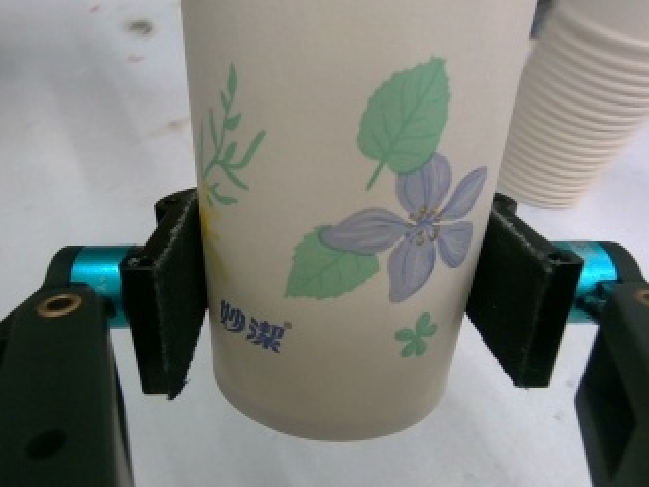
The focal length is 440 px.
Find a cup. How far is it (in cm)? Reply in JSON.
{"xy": [343, 203], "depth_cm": 7.3}
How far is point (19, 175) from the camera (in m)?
0.24
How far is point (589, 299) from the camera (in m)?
0.08
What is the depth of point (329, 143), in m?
0.07
